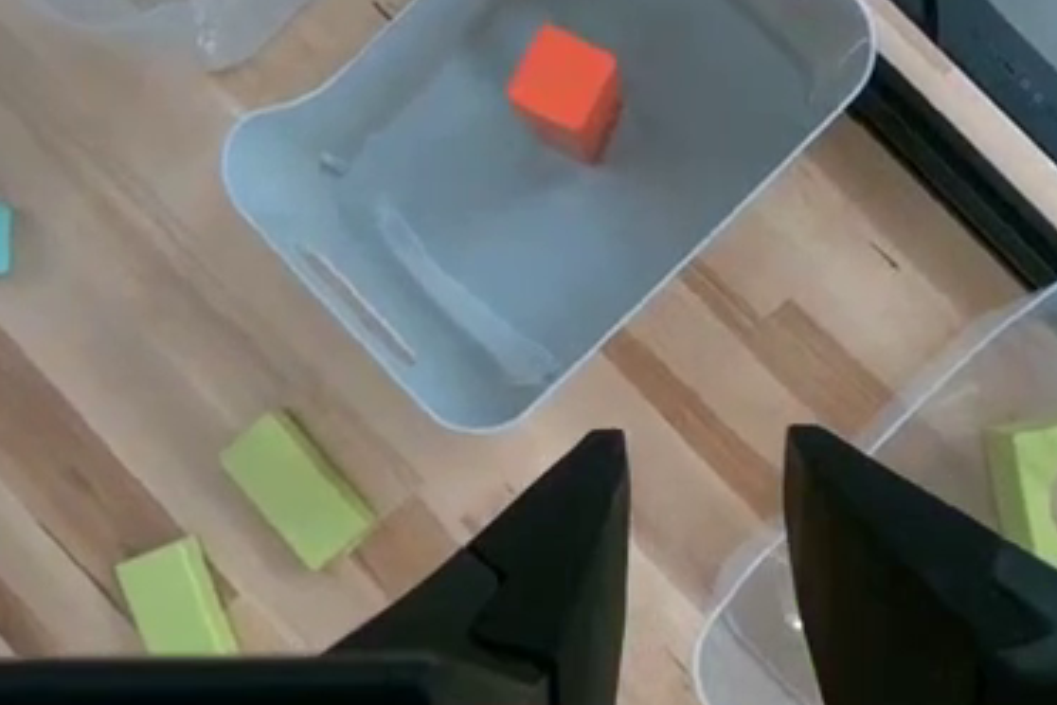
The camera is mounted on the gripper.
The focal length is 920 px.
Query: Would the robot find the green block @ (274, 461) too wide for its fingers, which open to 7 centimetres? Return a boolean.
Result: False
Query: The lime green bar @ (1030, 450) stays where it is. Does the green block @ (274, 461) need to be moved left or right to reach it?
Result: right
